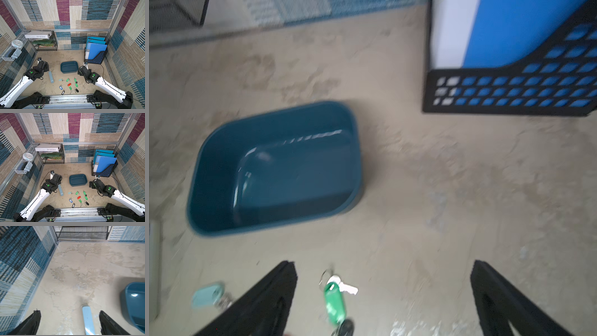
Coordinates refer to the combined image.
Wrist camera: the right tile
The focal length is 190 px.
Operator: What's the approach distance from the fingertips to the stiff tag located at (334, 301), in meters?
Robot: 0.09 meters
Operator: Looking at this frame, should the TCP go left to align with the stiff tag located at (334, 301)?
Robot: Yes
